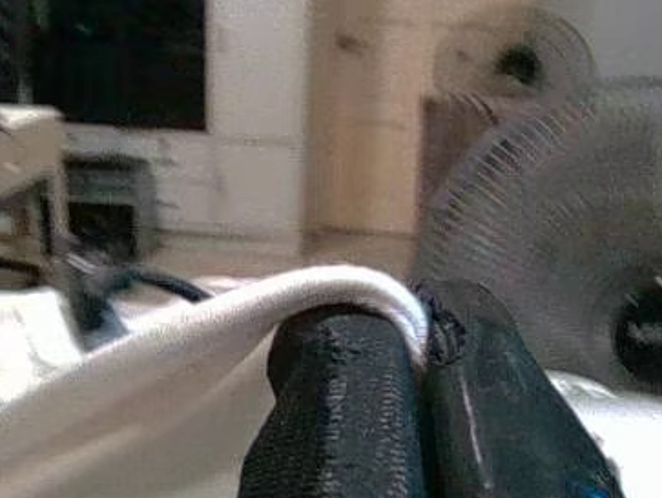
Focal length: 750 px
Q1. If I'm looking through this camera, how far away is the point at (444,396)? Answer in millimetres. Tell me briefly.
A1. Its depth is about 70 mm.

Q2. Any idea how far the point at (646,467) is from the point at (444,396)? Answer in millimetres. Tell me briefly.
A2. ~141 mm

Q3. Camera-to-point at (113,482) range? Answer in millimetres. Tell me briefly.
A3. Maybe 107 mm.

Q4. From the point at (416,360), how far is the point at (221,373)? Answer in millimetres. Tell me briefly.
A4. Around 30 mm, point to point.

